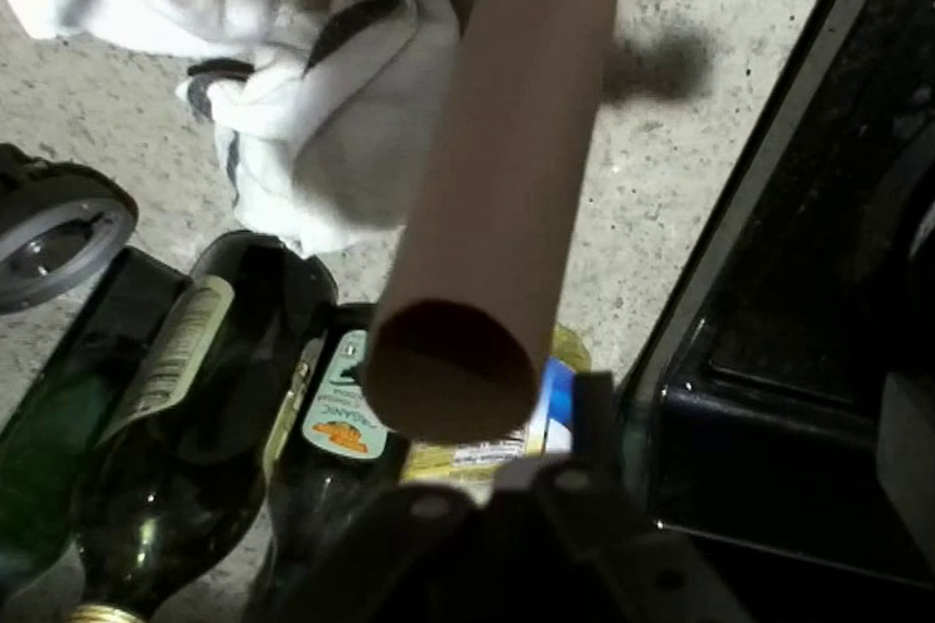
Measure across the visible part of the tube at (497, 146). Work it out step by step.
Physical span ≈ 3.7 cm
Opposite edges: (437, 133), (585, 167)
Span in the image = √((585 − 437)² + (167 − 133)²) = 152 px
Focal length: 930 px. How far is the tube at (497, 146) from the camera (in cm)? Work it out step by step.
Depth = focal length × physical span ÷ span in the image = 930 × 3.7 ÷ 152 = 22.6 cm
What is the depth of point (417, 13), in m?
0.405
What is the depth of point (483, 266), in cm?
18.9
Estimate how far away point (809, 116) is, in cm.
40.6
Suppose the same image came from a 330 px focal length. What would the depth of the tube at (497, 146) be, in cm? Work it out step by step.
Depth = focal length × physical span ÷ span in the image = 330 × 3.7 ÷ 152 = 8.0 cm
